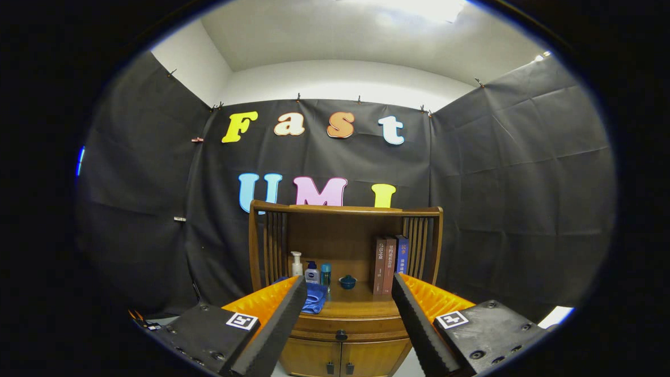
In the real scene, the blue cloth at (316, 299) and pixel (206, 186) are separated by 1.26 meters, point to point.
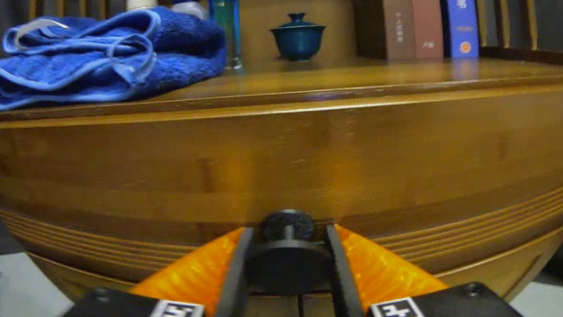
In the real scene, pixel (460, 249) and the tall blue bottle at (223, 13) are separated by 0.36 meters, point to point.
